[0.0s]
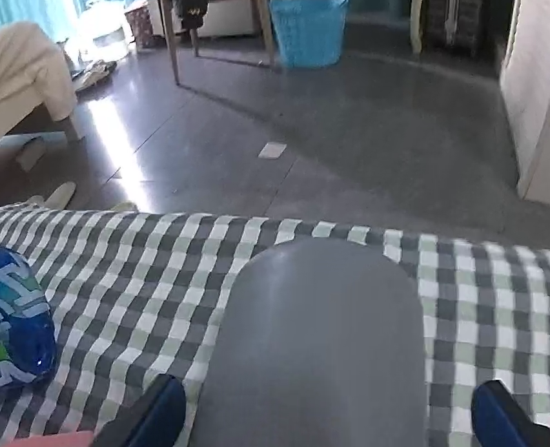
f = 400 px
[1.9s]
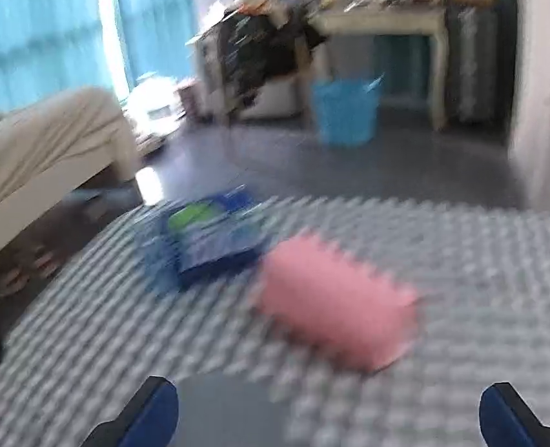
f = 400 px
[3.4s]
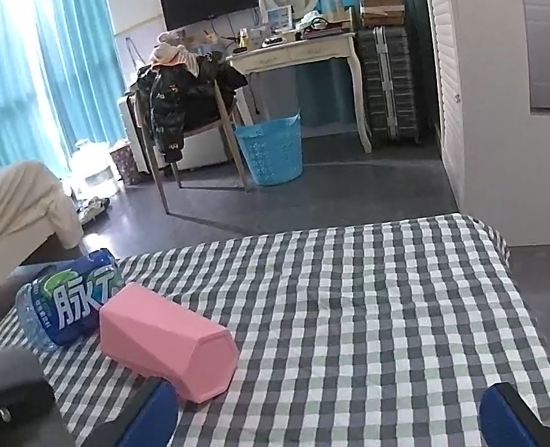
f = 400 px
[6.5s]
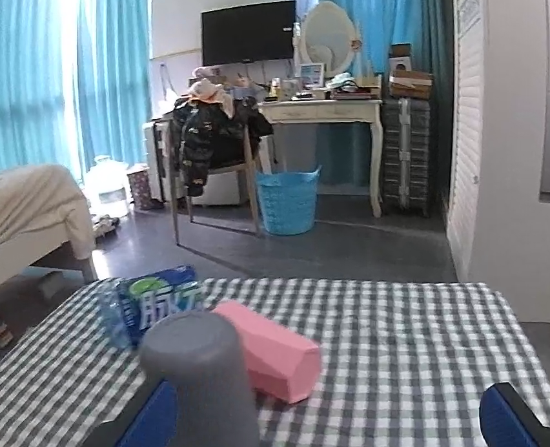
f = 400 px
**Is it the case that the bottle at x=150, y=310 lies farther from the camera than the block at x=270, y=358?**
Yes

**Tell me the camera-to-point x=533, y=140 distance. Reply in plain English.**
In camera coordinates, point x=533, y=140 has a depth of 98.9 cm.

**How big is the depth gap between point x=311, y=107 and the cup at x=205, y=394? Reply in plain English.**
Depth-wise, point x=311, y=107 exceeds the cup at x=205, y=394 by 209.2 cm.

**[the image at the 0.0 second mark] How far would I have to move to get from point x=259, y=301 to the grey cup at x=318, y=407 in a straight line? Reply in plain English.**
Going straight from point x=259, y=301 to the grey cup at x=318, y=407 covers 3.7 cm.

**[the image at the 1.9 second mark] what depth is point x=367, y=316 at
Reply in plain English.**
The depth of point x=367, y=316 is 22.4 cm.

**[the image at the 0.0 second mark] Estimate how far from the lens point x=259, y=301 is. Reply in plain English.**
Point x=259, y=301 lies at roughly 11.1 cm from the camera.

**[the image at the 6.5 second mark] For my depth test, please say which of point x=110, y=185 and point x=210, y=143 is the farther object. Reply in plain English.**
Of point x=110, y=185 and point x=210, y=143, the one farther from the camera is point x=110, y=185.

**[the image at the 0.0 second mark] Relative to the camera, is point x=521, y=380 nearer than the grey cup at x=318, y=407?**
No

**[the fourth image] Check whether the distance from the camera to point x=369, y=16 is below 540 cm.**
Yes

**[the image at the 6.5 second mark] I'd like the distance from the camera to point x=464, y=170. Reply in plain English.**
The range from the camera to point x=464, y=170 is 146.5 cm.

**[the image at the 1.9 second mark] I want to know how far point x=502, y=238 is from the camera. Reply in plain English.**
The camera sees point x=502, y=238 at a depth of 33.3 cm.

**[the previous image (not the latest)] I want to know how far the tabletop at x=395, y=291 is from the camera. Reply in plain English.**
The distance from the camera to the tabletop at x=395, y=291 is 30.8 cm.

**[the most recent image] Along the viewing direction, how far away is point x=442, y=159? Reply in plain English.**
Along the camera's viewing axis, point x=442, y=159 is 227.1 cm out.

